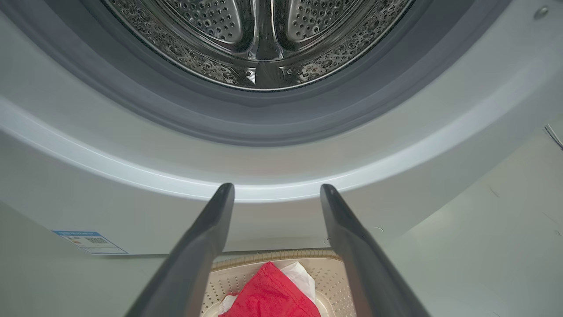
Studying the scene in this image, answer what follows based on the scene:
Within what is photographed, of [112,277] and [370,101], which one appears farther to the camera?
[112,277]

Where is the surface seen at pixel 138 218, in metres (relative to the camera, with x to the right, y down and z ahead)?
(-0.172, 0.077, 0.258)

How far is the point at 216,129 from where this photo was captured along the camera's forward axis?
0.602 feet

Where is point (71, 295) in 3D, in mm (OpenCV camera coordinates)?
(-330, 221, 320)

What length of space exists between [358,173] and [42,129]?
0.930 ft

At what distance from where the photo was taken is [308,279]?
0.292 metres

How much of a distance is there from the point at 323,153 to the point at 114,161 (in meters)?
0.198

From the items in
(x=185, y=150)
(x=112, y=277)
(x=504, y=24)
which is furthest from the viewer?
(x=112, y=277)

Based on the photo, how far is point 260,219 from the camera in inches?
10.69

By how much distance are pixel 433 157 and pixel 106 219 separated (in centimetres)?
36.7

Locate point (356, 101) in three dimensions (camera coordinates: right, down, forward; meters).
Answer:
(0.061, -0.043, 0.173)

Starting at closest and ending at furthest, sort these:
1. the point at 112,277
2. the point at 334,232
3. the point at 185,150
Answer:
the point at 334,232 → the point at 185,150 → the point at 112,277

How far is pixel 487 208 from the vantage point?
555 mm

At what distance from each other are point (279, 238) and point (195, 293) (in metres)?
0.286

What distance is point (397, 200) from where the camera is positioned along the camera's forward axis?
272mm

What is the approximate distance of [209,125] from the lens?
181 mm

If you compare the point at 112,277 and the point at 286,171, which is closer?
the point at 286,171

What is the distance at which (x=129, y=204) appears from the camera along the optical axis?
232mm

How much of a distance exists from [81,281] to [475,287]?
2.379 ft

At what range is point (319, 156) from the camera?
0.222 meters

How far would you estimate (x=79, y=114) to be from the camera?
0.533ft

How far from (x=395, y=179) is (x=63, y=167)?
1.037 ft

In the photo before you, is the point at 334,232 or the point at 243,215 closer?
the point at 334,232
